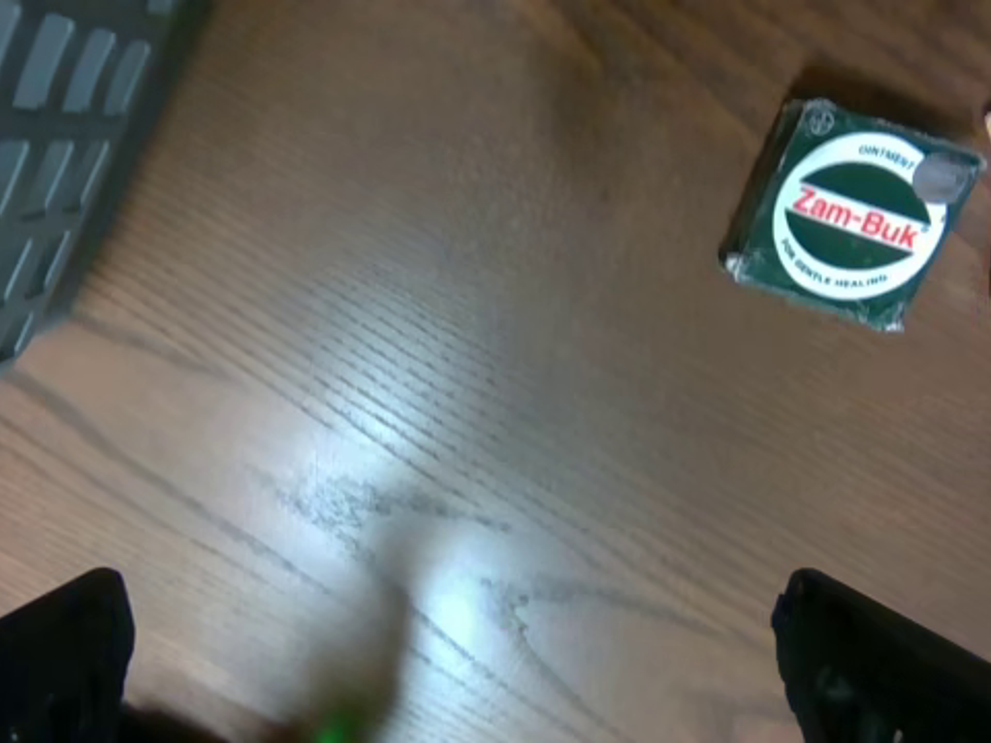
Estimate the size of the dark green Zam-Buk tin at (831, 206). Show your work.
Actual size ≈ 6.6 cm
Edge pixels: (753, 175), (937, 249)
Size in pixels = √((937 - 753)² + (249 - 175)²) = 198 px
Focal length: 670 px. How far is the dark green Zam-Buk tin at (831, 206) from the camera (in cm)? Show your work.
Distance = focal length · actual size / size in pixels = 670 · 6.6 / 198 = 22.3 cm
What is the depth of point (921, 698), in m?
0.07
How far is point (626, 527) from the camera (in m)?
0.30
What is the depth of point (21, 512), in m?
0.34
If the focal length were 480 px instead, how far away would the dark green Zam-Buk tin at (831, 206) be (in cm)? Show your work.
Distance = focal length · actual size / size in pixels = 480 · 6.6 / 198 = 16.0 cm
